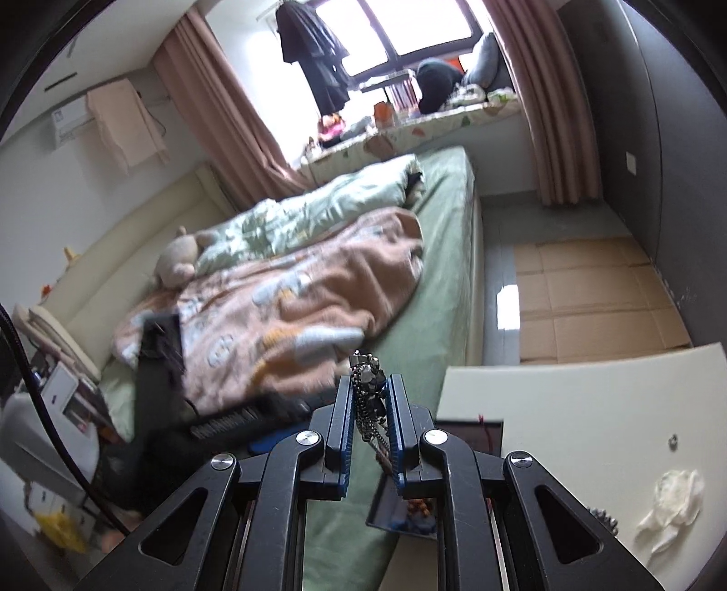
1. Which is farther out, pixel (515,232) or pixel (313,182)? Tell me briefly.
Pixel (313,182) sits farther back.
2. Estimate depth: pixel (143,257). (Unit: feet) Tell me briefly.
Estimated at 4.8 ft.
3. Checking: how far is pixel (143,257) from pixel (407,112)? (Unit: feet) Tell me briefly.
Roughly 7.2 ft in a straight line.
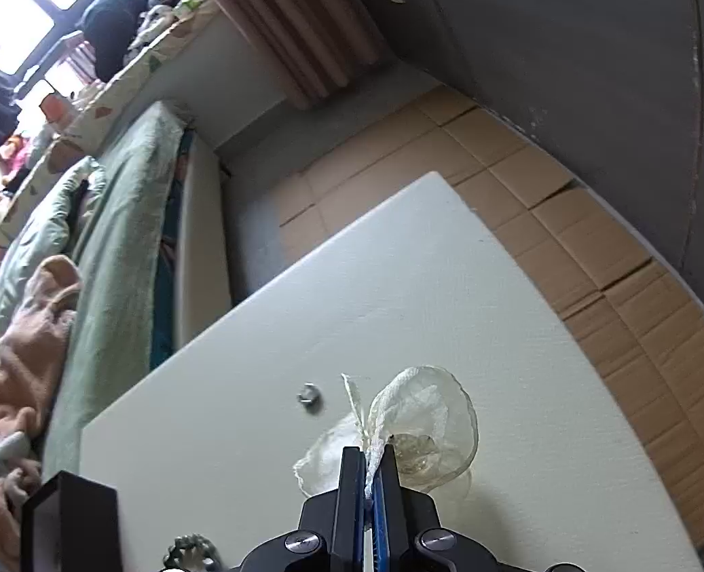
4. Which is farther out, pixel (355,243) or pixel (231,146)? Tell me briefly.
Pixel (231,146) sits farther back.
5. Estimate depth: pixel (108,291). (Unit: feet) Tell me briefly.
Estimated at 1.9 ft.
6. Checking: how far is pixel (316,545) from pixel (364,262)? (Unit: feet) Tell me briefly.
Roughly 0.7 ft in a straight line.
